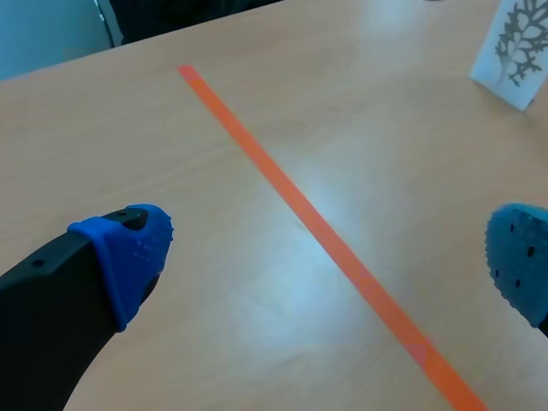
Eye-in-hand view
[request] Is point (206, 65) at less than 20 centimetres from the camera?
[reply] no
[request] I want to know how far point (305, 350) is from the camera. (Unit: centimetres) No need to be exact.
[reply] 31 centimetres
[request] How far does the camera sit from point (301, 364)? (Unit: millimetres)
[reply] 304 millimetres
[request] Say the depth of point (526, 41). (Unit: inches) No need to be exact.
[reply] 18 inches
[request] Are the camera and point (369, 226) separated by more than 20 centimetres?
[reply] yes
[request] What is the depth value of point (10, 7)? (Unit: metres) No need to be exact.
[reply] 0.88 metres
